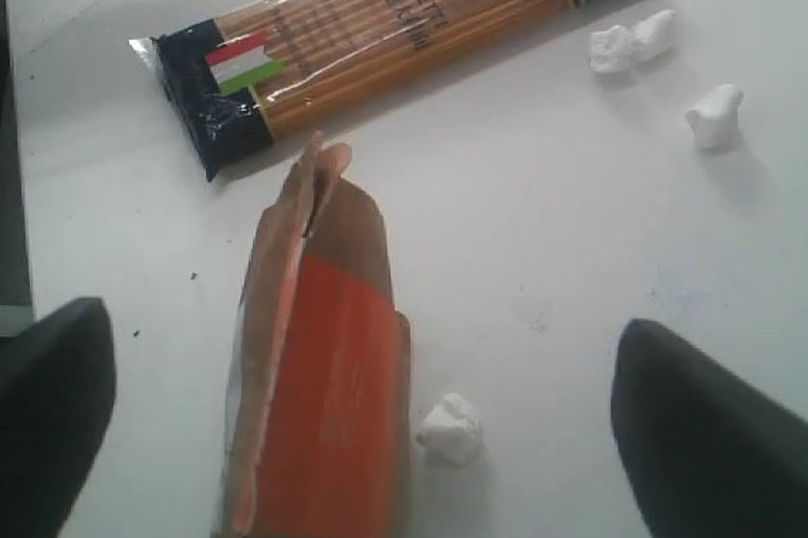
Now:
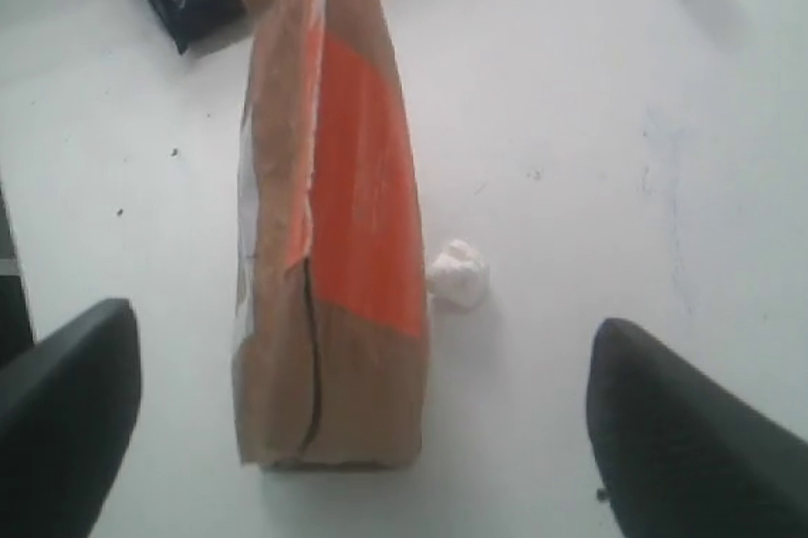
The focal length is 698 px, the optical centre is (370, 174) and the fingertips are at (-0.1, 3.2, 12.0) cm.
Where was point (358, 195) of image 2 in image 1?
[328, 414]
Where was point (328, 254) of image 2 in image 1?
[288, 487]
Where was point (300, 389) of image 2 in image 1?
out of view
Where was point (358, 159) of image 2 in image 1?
[331, 377]
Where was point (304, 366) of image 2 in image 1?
out of view
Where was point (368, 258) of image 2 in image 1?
[333, 478]
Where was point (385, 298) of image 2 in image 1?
[349, 514]
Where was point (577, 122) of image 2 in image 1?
[585, 276]
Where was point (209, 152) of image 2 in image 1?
[225, 281]
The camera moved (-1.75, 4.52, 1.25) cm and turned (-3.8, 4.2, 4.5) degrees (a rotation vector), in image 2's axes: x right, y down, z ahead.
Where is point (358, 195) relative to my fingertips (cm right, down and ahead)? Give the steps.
In image 1: (328, 414)
Lens distortion: small
Corrected for the turn = (328, 414) rotated by (3.8, -4.2, -4.5) degrees = (295, 369)
Parallax in y = 369 - 195 = 174 px
Pixels from centre = 369 - 174 = 195 px
Depth = (focal length * move down - pixels from centre * move ahead) / parallax = (698 * 4.52 - 195 * 1.25) / 174 = (3154.96 - 243.75) / 174 = 2911.21 / 174 = 16.7 cm
Right of the camera = (x - centre x) * depth / focal length = (358 - 370) * 16.7 / 698 = -0.3 cm
Down from the camera = (y - centre y) * depth / focal length = (195 - 174) * 16.7 / 698 = 0.5 cm
Offset = (right, down, depth) - fingertips = (-0.3, 0.5, 16.7) - (-0.1, 3.2, 12.0) = (-0.2, -2.7, 4.7) cm
Between the fingers? no
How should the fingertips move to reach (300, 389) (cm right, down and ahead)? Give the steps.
In image 1: out of view, so can't triangulate
Estimated depth ≈ 16.3 cm
Right of the camera = (x - centre x) * depth / focal length = (300 - 370) * 16.3 / 698 = -1.6 cm
Down from the camera = (y - centre y) * depth / focal length = (389 - 174) * 16.3 / 698 = 5.0 cm
Offset = (right, down, depth) - fingertips = (-1.6, 5.0, 16.3) - (-0.1, 3.2, 12.0) = (-1.5, 1.8, 4.3) cm
Between the fingers? no
